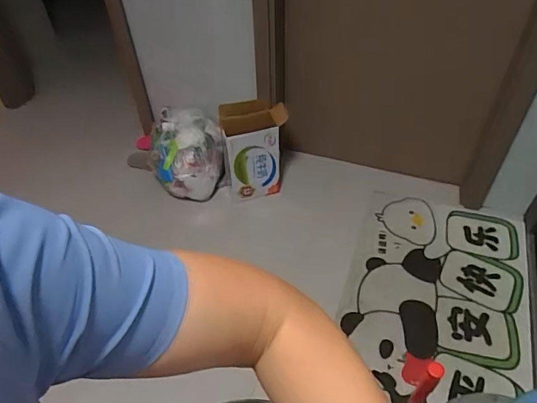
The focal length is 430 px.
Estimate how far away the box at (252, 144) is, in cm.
161.4
